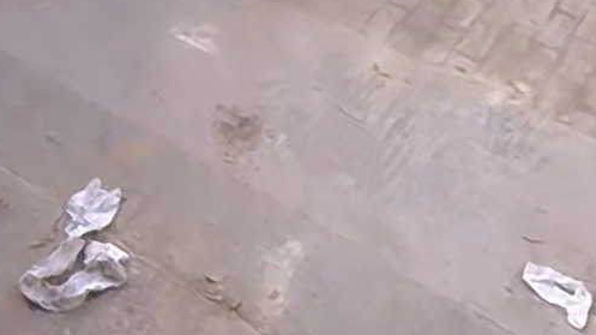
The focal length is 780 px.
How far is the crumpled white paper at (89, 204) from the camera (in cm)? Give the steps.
Edges: (65, 207), (119, 207)
Real size ≈ 13.2 cm
Apparent size = 119 − 65 = 54 px
Distance from the camera = focal length × real size ÷ apparent size = 780 × 13.2 ÷ 54 = 190.7 cm
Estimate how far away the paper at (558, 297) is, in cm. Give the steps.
Edges: (526, 263), (588, 319)
Real size ≈ 19.3 cm
Apparent size = √((588 − 526)² + (319 − 263)²) = 84 px
Distance from the camera = focal length × real size ÷ apparent size = 780 × 19.3 ÷ 84 = 179.2 cm
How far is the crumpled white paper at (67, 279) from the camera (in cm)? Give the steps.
Edges: (23, 297), (123, 249)
Real size ≈ 24.9 cm
Apparent size = √((123 − 23)² + (297 − 249)²) = 111 px
Distance from the camera = focal length × real size ÷ apparent size = 780 × 24.9 ÷ 111 = 175.0 cm
